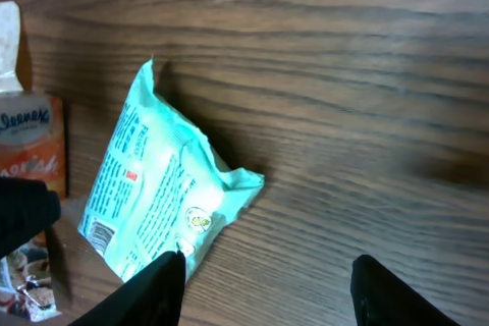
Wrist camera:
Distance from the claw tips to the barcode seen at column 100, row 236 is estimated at 12.8 cm.
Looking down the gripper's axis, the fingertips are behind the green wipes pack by 5.2 cm.
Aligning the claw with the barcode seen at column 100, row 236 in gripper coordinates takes 9.4 cm to the left and 4.8 cm down.
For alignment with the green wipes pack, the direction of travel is left.
